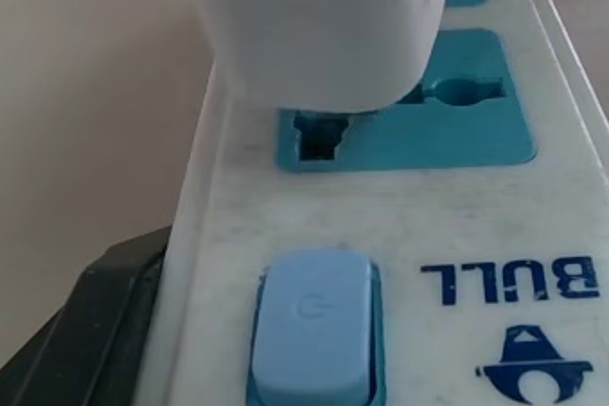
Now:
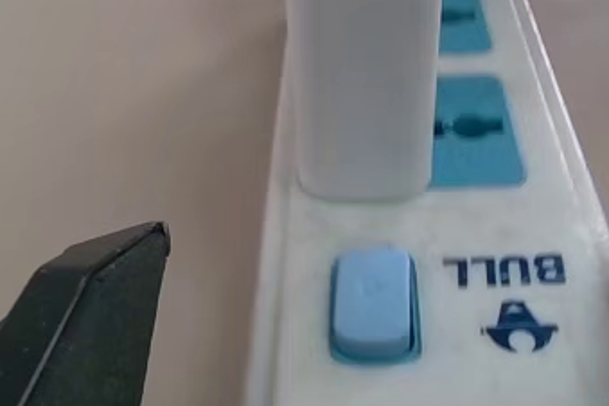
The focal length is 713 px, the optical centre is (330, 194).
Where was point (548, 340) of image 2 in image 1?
[579, 385]
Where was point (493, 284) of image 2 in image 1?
[493, 300]
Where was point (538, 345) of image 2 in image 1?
[563, 394]
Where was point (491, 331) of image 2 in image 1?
[491, 372]
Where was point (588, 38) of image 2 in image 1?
[607, 20]
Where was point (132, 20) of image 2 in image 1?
out of view
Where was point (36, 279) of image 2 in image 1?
on the gripper
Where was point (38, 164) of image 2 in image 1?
out of view
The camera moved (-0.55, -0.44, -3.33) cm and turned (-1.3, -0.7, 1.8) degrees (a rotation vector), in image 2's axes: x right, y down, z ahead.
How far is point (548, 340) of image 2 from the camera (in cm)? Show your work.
Same point in image 1: (579, 385)
Lens distortion: small
Without the rotation = (579, 385) rotated by (1.3, 0.7, -1.8) degrees = (593, 361)
Parallax in x = 593 - 548 = 45 px
Pixels from centre = 593 - 330 = 263 px
Depth = (focal length * move right - pixels from centre * move ahead) / parallax = (713 * (-0.55) - 263 * (-3.33)) / 45 = (-392.15 - (-875.79)) / 45 = 483.64 / 45 = 10.7 cm
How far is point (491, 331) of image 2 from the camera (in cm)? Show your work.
Same point in image 1: (491, 372)
Lens distortion: small
Without the rotation = (491, 372) rotated by (1.3, 0.7, -1.8) degrees = (505, 350)
Parallax in y = 350 - 331 = 19 px
Pixels from centre = 350 - 194 = 156 px
Depth = (focal length * move down - pixels from centre * move ahead) / parallax = (713 * (-0.44) - 156 * (-3.33)) / 19 = (-313.72 - (-519.48)) / 19 = 205.76 / 19 = 10.8 cm
